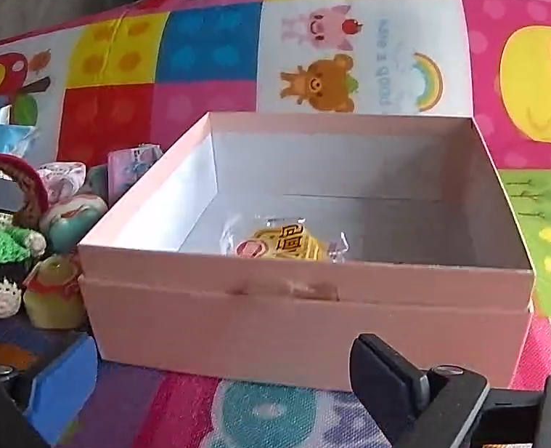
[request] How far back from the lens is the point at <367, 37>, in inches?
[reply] It's 18.9 in away.
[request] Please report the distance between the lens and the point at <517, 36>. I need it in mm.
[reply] It's 463 mm away.
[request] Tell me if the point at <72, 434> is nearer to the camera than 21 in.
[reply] Yes
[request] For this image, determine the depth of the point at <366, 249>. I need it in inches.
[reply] Maybe 13.6 in.
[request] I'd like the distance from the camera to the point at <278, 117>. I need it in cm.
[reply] It's about 38.4 cm away.
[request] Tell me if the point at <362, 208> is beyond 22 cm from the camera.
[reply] Yes
